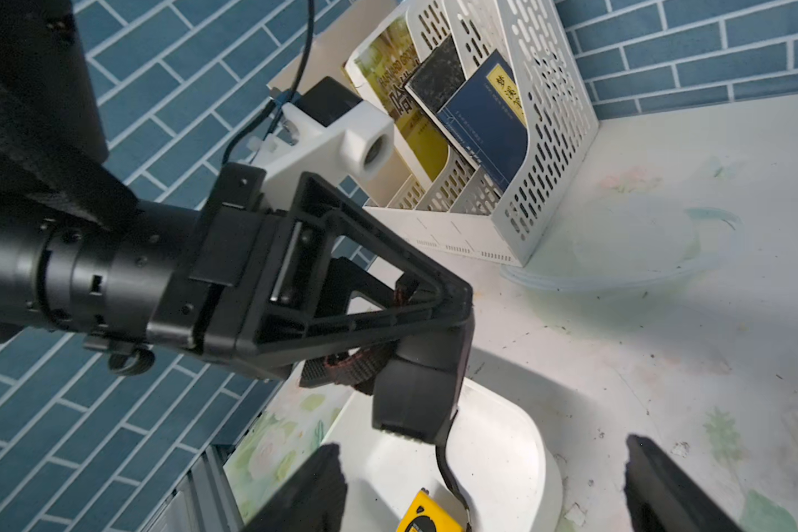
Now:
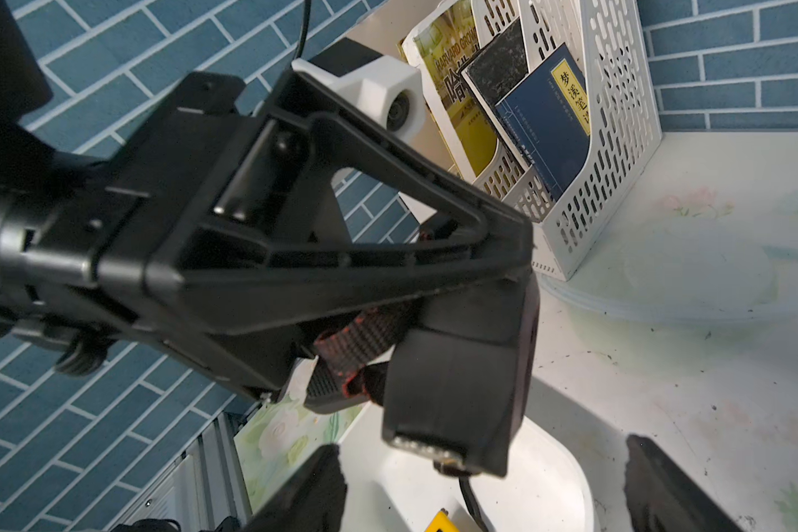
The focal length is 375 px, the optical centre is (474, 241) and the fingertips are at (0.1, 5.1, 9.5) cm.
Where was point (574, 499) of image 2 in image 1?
[537, 457]
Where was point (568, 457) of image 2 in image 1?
[529, 421]
